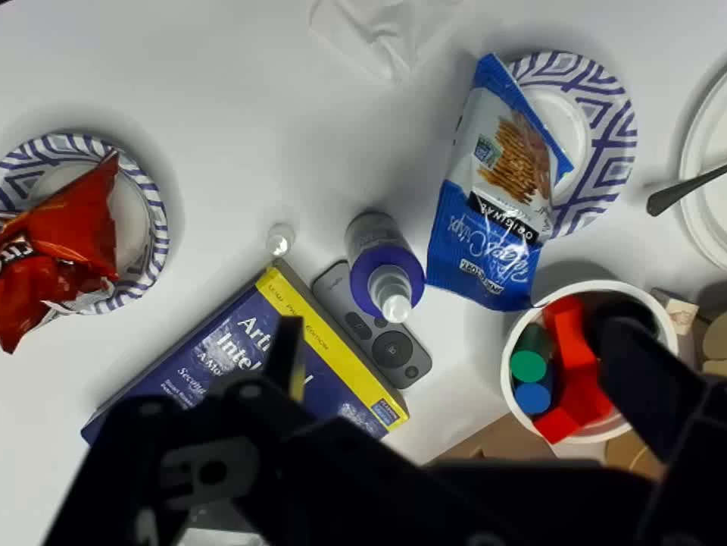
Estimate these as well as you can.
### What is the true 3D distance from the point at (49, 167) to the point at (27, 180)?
2.1 cm.

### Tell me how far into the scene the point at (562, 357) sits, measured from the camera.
50.7 cm.

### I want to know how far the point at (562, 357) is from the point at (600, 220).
13.0 cm.

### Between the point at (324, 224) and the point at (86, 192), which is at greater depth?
The point at (324, 224).

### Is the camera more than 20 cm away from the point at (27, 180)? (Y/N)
Y.

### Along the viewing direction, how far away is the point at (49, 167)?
45.4 cm.

